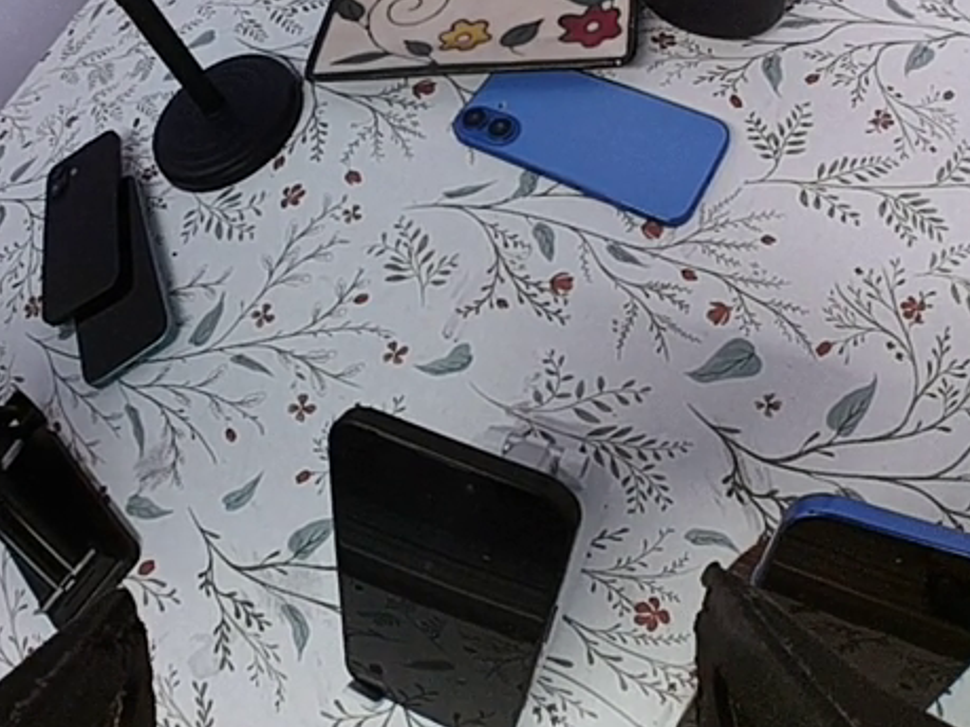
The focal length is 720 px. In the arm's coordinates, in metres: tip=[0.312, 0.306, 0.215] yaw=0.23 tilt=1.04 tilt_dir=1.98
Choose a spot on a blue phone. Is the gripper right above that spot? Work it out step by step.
Blue phone: pixel (590, 138)
Spot straight below the gripper: (540, 647)
Offset right in the image ≈ 0.041 m
Offset up in the image ≈ 0.249 m
Image right, in the arm's axes = (cos(yaw), sin(yaw)) = (cos(0.23), sin(0.23)) = (0.974, 0.228)
Image up, in the arm's axes = (-sin(yaw), cos(yaw)) = (-0.228, 0.974)
Move = offset right × image right + offset up × image up = 0.041 × (0.974, 0.228) + 0.249 × (-0.228, 0.974) = (-0.017, 0.252) m
Target = tip + move = (0.312, 0.306) + (-0.017, 0.252) = (0.295, 0.558) m
Distance to move = √((-0.017)² + 0.252²) = 0.253 m
Lined up (within 0.02 m)? 0.253 ≥ 0.02, so no
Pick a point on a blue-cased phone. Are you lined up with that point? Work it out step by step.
Blue-cased phone: pixel (897, 571)
Spot straight below the gripper: (540, 647)
Offset right in the image ≈ 0.095 m
Offset up in the image ≈ 0.001 m
Image right, in the arm's axes = (cos(yaw), sin(yaw)) = (cos(0.23), sin(0.23)) = (0.974, 0.228)
Image up, in the arm's axes = (-sin(yaw), cos(yaw)) = (-0.228, 0.974)
Move = offset right × image right + offset up × image up = 0.095 × (0.974, 0.228) + 0.001 × (-0.228, 0.974) = (0.092, 0.023) m
Target = tip + move = (0.312, 0.306) + (0.092, 0.023) = (0.404, 0.329) m
Distance to move = √(0.092² + 0.023²) = 0.095 m
Lined up (within 0.02 m)? 0.095 ≥ 0.02, so no
